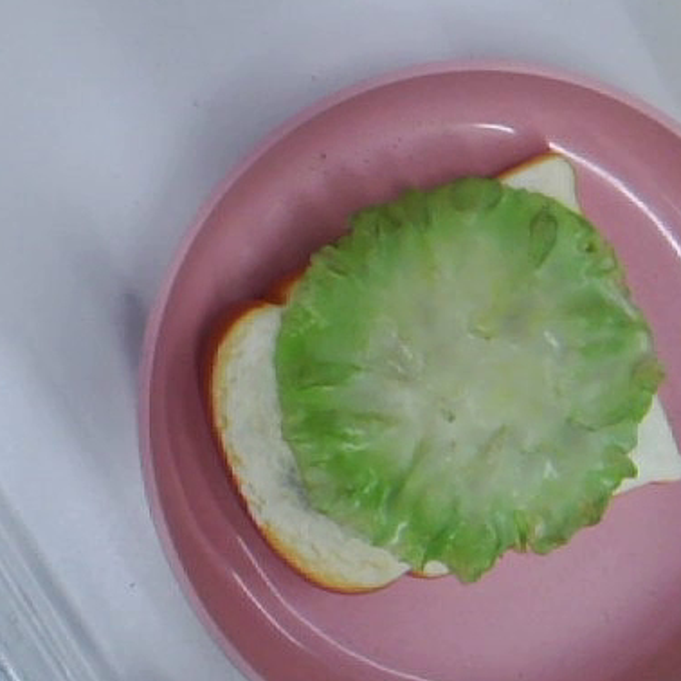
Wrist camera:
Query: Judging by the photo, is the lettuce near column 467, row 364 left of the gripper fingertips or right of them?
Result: Right.
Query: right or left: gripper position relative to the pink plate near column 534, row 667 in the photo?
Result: Left.
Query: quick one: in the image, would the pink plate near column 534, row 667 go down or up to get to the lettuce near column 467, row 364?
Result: Up.
